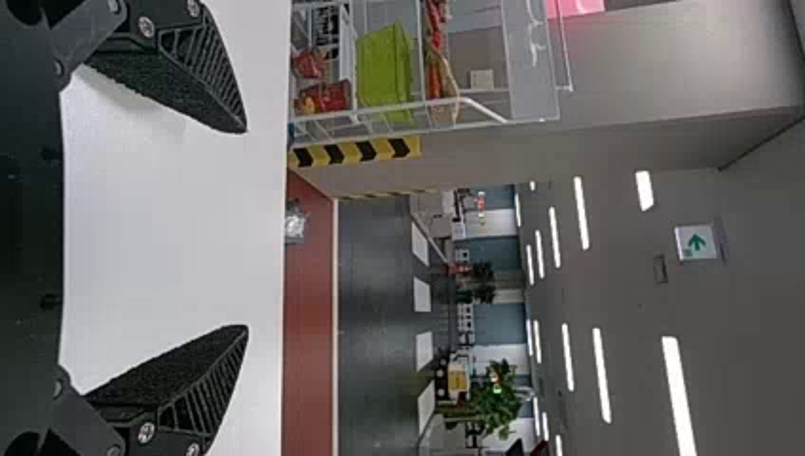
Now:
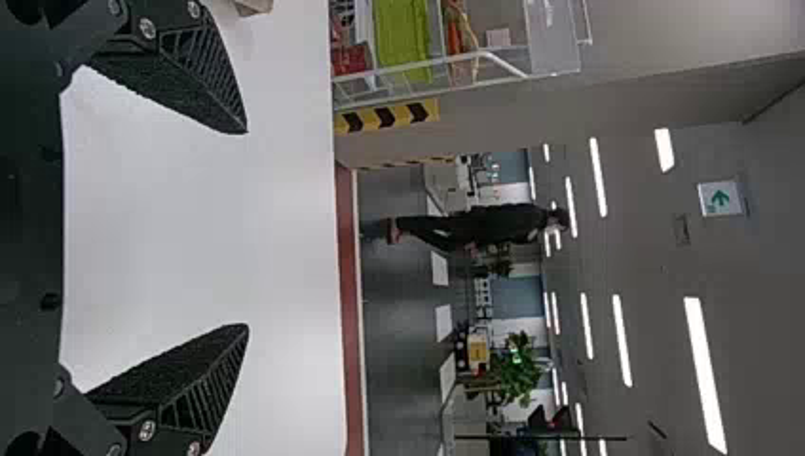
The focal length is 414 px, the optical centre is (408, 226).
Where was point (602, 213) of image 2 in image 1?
[584, 246]
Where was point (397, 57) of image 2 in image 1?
[376, 97]
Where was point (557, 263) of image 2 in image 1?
[540, 291]
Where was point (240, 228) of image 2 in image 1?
[151, 340]
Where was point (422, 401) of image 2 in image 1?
[399, 432]
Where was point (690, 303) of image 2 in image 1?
[667, 342]
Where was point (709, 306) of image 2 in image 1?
[685, 348]
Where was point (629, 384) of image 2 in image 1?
[608, 421]
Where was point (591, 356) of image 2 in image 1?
[571, 387]
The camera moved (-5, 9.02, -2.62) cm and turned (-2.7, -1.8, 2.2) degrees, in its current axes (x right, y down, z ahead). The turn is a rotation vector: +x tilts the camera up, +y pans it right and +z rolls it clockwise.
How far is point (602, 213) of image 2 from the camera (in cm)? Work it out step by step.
Match in image 1: (584, 246)
Lens distortion: small
With the camera's turn undone = (584, 246) rotated by (2.7, 1.8, -2.2) degrees = (600, 220)
Shift in y = 220 - 213 = 7 px, too small to triangulate
Depth ~ 624.2 cm
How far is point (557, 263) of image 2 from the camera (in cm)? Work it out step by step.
Match in image 1: (540, 291)
Lens distortion: small
With the camera's turn undone = (540, 291) rotated by (2.7, 1.8, -2.2) degrees = (556, 266)
Shift in y = 266 - 263 = 3 px, too small to triangulate
Depth ~ 1042.3 cm
